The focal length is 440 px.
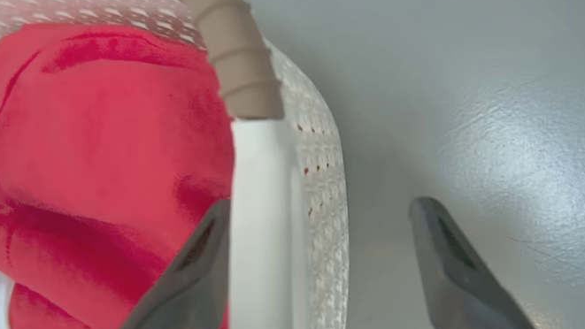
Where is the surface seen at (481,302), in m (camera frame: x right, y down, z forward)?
(0.035, 0.025, 0.077)

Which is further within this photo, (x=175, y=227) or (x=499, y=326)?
(x=175, y=227)

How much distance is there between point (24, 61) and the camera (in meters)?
0.16

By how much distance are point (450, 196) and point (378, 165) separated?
3.7 centimetres

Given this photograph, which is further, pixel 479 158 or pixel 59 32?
pixel 479 158

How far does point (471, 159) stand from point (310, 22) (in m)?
0.10

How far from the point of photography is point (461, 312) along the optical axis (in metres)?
0.08

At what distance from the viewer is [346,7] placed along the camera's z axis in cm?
21.2

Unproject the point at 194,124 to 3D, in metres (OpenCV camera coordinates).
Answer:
(-0.033, -0.013, 0.148)

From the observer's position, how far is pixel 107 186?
0.15 meters

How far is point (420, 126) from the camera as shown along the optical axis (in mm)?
203

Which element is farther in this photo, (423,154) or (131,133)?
(423,154)

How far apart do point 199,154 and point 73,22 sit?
6.8 cm

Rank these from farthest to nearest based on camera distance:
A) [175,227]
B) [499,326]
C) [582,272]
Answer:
[582,272], [175,227], [499,326]

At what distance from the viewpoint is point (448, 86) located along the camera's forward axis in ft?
0.65

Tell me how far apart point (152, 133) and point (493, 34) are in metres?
0.15

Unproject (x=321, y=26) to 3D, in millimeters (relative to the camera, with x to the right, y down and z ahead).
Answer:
(15, -68, 216)

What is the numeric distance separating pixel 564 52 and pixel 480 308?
5.93 inches

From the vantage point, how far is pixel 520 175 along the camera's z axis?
0.19m

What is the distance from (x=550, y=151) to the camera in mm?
184

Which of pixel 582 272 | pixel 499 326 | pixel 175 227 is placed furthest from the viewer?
pixel 582 272

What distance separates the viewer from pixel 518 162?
189 mm

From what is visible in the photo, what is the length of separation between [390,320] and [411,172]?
2.83 inches
